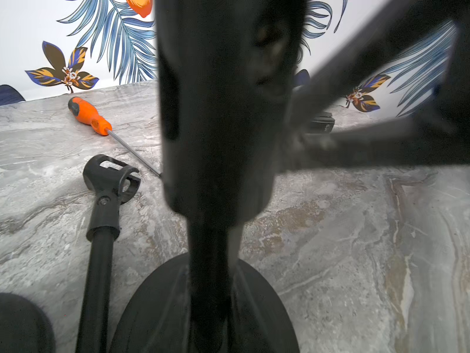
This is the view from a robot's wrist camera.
To get the screwdriver seen at <85, 113> farther from the gripper, should someone slide it right or left in the camera image?
[A] left
[B] right
[A] left
Which way should the camera pan to push the shaft seen at <137, 155> further from the centre of the view, right or left?
[A] left
[B] right
[B] right
To line up the gripper with the screwdriver seen at <85, 113>, which way, right or left, should the screwdriver seen at <85, 113> be moved in the camera's view?
[A] left
[B] right
[B] right
